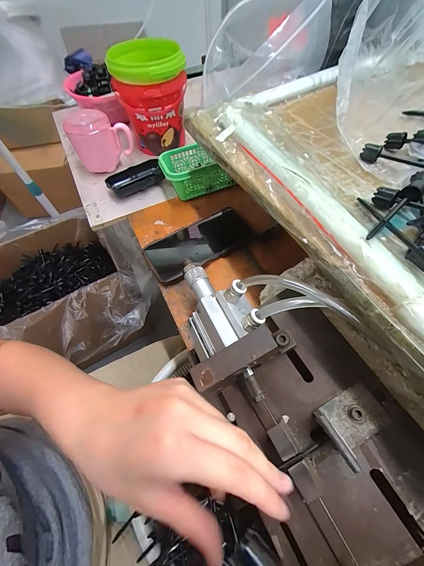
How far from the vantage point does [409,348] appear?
0.145m

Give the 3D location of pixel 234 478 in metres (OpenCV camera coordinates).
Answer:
(0.012, 0.108, 0.129)

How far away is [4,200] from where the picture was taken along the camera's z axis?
4.616ft

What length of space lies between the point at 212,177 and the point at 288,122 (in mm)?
147

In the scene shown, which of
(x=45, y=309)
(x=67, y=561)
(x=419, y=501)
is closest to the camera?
(x=419, y=501)

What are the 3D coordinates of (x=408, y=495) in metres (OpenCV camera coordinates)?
(0.145, 0.157, 0.173)

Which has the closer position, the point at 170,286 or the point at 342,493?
the point at 342,493

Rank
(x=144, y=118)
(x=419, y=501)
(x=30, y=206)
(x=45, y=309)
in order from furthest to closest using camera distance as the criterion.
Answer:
(x=30, y=206)
(x=45, y=309)
(x=144, y=118)
(x=419, y=501)

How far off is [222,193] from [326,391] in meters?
0.352

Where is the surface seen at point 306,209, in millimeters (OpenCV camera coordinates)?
(80, -62, 198)

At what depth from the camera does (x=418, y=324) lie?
14.1 centimetres

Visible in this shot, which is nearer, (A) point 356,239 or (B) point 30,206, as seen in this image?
(A) point 356,239

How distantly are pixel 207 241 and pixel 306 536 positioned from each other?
1.102ft

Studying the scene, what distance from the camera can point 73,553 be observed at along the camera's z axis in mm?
256

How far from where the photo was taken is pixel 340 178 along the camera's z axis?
0.765ft

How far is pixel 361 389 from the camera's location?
20.1 cm

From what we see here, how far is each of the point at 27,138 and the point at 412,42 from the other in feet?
4.029

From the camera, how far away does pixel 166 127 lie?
1.516 feet

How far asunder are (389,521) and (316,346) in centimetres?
13.0

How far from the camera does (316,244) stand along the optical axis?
189mm

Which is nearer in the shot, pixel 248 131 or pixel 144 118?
pixel 248 131

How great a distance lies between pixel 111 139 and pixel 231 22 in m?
0.275

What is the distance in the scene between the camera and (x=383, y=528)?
0.171m
